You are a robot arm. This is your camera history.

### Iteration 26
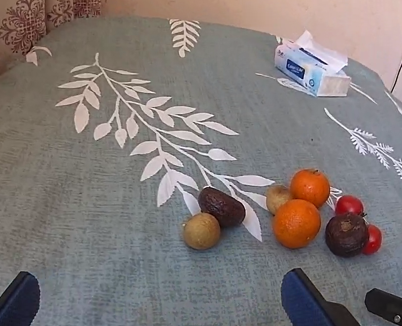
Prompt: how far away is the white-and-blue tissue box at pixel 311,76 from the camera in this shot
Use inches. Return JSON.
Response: {"value_in": 19.0}

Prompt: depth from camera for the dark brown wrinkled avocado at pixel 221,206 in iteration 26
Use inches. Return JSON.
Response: {"value_in": 8.6}


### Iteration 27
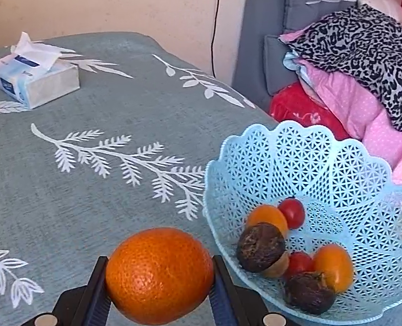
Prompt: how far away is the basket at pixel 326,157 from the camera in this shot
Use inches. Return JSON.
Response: {"value_in": 12.7}

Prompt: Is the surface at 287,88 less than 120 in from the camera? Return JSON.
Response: {"value": true}


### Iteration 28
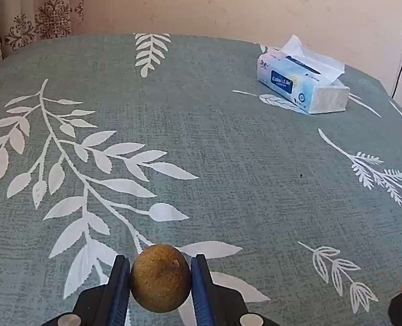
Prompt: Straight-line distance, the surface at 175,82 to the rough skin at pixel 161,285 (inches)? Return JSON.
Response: {"value_in": 13.6}


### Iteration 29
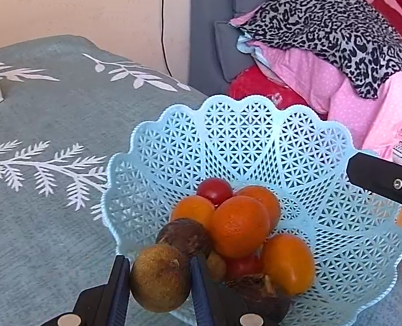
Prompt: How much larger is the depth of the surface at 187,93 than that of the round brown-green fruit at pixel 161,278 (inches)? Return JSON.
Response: {"value_in": 11.2}

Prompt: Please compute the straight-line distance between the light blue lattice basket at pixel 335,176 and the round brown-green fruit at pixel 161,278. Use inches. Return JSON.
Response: {"value_in": 7.7}

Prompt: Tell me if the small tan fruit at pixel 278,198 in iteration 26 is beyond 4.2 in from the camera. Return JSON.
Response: {"value": true}

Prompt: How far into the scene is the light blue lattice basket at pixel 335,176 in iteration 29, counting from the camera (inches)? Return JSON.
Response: {"value_in": 9.8}

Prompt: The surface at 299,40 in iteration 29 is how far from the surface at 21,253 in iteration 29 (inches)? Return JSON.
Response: {"value_in": 54.0}

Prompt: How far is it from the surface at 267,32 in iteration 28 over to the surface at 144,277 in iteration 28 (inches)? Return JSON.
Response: {"value_in": 48.4}

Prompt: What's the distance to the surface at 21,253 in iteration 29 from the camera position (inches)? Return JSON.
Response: {"value_in": 7.5}

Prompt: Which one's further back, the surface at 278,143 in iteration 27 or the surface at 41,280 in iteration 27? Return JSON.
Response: {"value": "surface at 278,143 in iteration 27"}

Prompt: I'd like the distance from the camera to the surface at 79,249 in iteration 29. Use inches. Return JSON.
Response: {"value_in": 8.0}

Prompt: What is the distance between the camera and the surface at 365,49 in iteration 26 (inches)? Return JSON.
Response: {"value_in": 51.3}

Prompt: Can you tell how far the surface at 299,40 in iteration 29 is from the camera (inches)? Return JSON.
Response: {"value_in": 49.4}

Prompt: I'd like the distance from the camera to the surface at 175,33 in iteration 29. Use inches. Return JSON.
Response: {"value_in": 60.8}

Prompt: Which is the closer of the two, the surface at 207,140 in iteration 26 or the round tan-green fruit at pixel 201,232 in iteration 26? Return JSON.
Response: {"value": "round tan-green fruit at pixel 201,232 in iteration 26"}

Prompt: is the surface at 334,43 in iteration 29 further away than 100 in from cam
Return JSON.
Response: {"value": false}

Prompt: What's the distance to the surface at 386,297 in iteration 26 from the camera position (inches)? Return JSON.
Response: {"value_in": 6.8}

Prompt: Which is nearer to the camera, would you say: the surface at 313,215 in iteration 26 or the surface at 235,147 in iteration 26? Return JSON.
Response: {"value": "surface at 313,215 in iteration 26"}

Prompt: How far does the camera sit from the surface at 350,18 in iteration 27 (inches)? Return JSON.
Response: {"value_in": 55.7}

